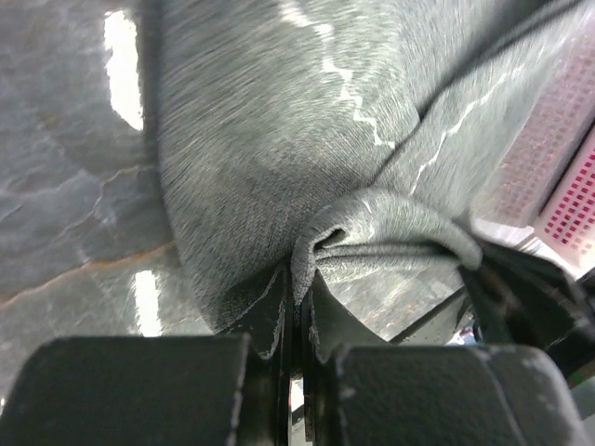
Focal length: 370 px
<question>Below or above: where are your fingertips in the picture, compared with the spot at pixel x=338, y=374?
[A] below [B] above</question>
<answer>[B] above</answer>
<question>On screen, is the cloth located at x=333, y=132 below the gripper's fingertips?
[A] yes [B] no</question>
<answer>[B] no</answer>
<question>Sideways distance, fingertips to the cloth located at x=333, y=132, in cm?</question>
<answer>right by 1.3 centimeters</answer>
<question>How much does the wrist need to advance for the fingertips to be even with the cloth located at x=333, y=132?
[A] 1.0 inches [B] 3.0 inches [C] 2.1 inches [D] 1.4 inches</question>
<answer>[D] 1.4 inches</answer>
